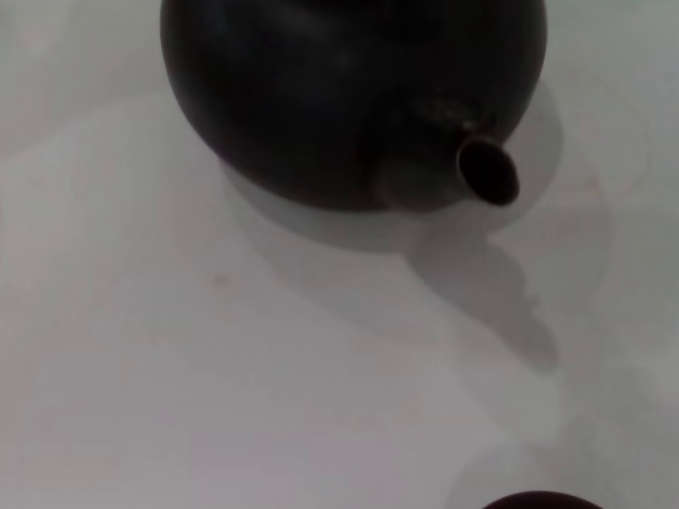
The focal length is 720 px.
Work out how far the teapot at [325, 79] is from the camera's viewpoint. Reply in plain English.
It's 21.1 cm away.

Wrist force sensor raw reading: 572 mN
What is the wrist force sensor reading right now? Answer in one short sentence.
The wrist force sensor reads 572 mN.

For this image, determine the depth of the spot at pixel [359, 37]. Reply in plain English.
That's 20.6 cm.

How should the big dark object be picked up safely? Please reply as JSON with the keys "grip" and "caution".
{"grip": "Use the handle if there is one within reach, otherwise hold the rounded body securely", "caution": "Keep it level in case there is liquid inside, and treat it as possibly hot"}

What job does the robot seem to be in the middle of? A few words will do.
Possibly handling or pouring tea

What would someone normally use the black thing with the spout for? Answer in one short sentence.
It is normally used for brewing and pouring tea.

